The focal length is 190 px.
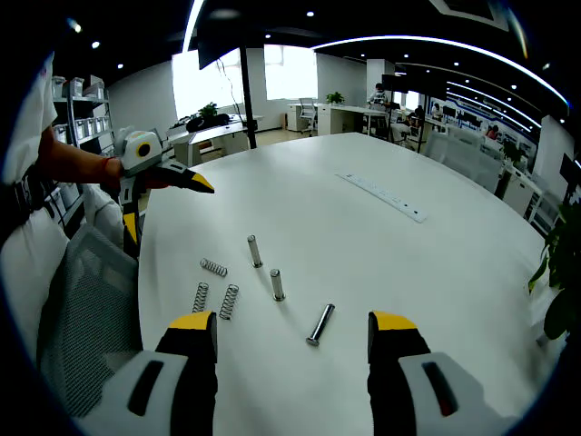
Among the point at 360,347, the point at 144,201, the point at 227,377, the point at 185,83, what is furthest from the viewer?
the point at 185,83

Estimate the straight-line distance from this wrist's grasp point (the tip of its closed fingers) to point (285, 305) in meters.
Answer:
0.13

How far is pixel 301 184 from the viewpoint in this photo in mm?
512

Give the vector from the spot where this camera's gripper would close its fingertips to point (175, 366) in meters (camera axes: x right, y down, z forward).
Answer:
(-0.048, -0.009, -0.079)

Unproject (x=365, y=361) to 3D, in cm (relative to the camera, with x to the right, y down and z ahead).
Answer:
(8.4, 15.9, 17.3)

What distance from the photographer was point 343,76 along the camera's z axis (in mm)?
4496

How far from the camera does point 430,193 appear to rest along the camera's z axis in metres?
0.47

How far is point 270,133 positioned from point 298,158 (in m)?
4.55

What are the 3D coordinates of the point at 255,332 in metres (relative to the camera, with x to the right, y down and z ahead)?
(-0.049, 0.136, 0.212)

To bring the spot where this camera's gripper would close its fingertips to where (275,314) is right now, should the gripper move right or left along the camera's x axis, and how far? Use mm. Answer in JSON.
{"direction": "left", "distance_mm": 28}

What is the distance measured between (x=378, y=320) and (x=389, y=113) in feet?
13.25

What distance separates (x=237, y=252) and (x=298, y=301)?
143 millimetres

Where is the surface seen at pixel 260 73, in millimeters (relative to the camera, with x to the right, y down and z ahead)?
(-825, -3805, 3617)

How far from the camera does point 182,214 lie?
1.413 feet

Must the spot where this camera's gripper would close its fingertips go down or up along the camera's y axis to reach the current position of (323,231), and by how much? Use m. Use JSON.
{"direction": "up", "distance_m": 0.051}

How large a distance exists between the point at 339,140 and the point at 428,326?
3.058 ft

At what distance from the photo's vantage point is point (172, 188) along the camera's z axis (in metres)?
0.56

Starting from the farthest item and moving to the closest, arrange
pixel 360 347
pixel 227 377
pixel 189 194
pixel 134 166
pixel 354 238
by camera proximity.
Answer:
pixel 189 194 > pixel 354 238 > pixel 134 166 > pixel 360 347 > pixel 227 377

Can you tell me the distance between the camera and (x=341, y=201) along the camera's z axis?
0.44 meters

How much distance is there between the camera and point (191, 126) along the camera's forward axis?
174.9 cm

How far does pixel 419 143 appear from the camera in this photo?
230.5 centimetres

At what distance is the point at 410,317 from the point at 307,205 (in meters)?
0.31

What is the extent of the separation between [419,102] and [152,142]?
6.39 meters

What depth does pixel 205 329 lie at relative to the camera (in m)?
0.08

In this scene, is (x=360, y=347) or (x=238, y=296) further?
(x=238, y=296)

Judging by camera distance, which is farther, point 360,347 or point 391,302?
point 391,302
